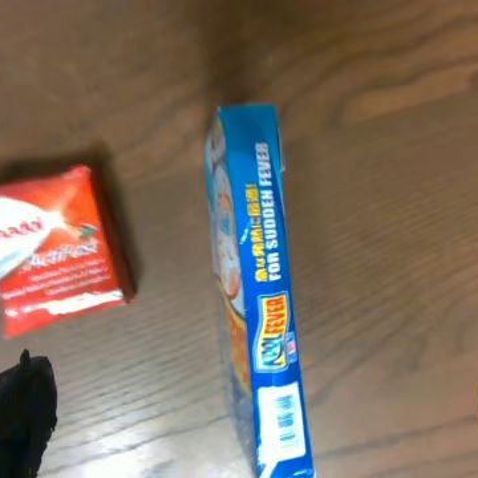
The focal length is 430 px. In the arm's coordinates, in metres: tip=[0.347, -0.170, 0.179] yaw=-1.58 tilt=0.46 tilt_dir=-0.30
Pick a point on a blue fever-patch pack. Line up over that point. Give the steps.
Blue fever-patch pack: pixel (243, 165)
Going straight down, the gripper lands at: (239, 319)
Error right in the image: about 0.001 m
Error up in the image: about 0.065 m
Image right, in the arm's axes = (cos(yaw), sin(yaw)) = (cos(-1.58), sin(-1.58)) = (-0.009, -1.000)
Image up, in the arm's axes = (-sin(yaw), cos(yaw)) = (1.000, -0.009)
Move = error right * image right + error up * image up = 0.001 * (-0.009, -1.000) + 0.065 * (1.000, -0.009) = (0.065, -0.002) m
Goal = tip + move = (0.347, -0.170) + (0.065, -0.002) = (0.412, -0.172) m
Length of the move = sqrt(0.065^2 + (-0.002)^2) = 0.065 m
Lined up already (within 0.02 m)? 0.065 >= 0.02, so no
